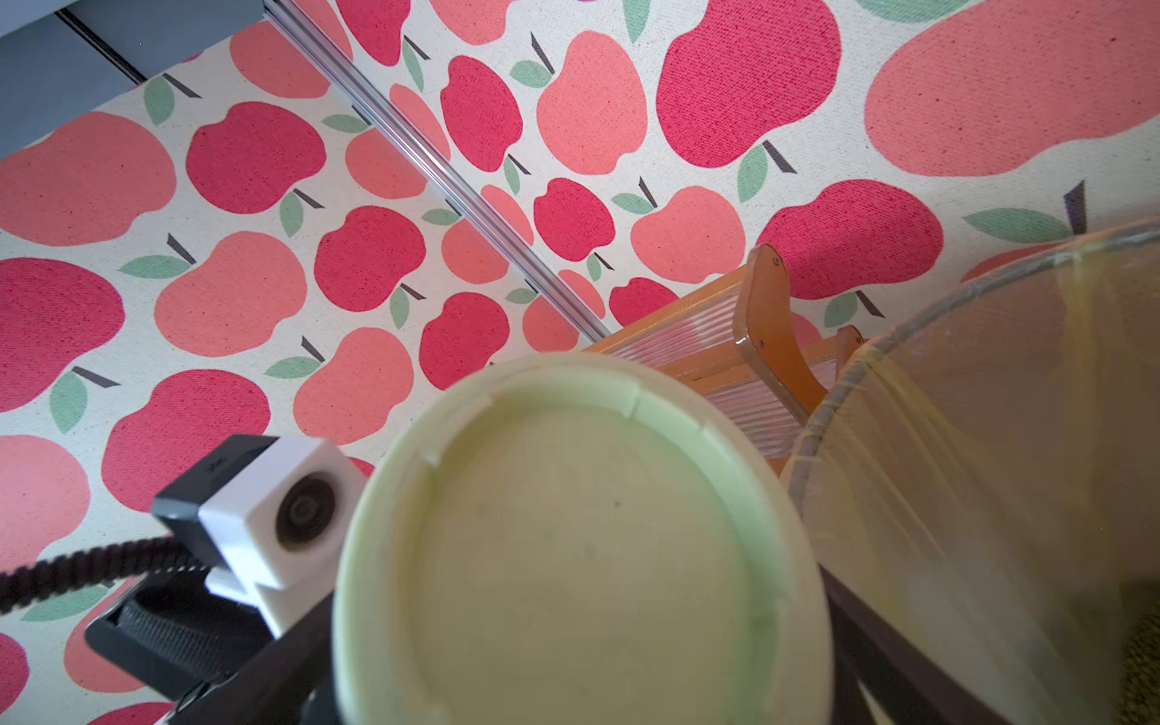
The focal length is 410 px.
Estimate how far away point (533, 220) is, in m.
0.739
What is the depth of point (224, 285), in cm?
59.4
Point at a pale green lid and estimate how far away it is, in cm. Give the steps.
Pixel: (577, 572)
Edges: (347, 539), (805, 539)
Span in the image = 805 - 347 = 458 px
Actual span ~ 7.8 cm
Distance from the camera = focal length * actual span / span in the image = 410 * 7.8 / 458 = 7.0 cm
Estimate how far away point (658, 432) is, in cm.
8.4
